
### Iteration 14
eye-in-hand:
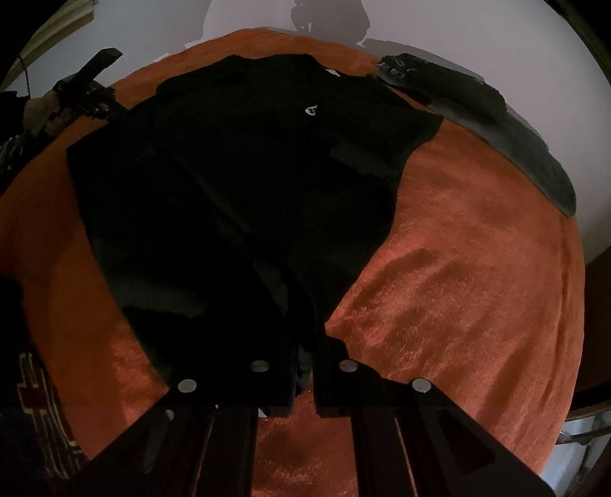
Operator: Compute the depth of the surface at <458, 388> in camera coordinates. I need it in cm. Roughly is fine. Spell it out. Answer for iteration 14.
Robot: Seventeen centimetres.

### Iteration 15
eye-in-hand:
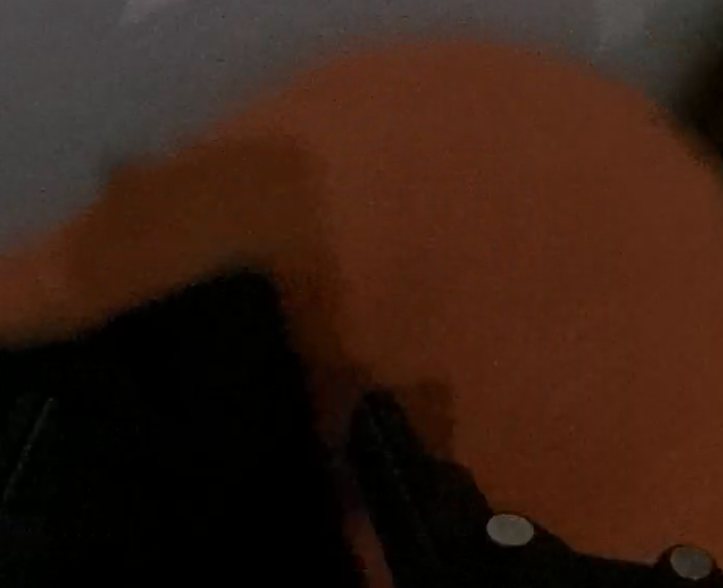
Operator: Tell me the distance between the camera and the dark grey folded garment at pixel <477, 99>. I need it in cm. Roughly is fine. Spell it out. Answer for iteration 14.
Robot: Thirty-four centimetres.
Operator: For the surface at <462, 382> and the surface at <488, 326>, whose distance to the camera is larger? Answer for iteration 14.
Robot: The surface at <488, 326>.
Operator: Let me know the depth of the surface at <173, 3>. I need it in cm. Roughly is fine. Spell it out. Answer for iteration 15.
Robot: Twenty-three centimetres.
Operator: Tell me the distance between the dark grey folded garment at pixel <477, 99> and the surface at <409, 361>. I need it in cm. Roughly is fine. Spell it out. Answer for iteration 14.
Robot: Fifty-seven centimetres.
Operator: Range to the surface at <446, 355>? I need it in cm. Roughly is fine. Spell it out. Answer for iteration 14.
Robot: Nineteen centimetres.
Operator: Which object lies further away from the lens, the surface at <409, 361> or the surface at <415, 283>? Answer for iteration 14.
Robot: The surface at <415, 283>.
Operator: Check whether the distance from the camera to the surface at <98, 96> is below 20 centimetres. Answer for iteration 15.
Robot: No.
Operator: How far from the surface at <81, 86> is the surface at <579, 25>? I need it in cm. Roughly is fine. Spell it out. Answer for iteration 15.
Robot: Twenty-seven centimetres.
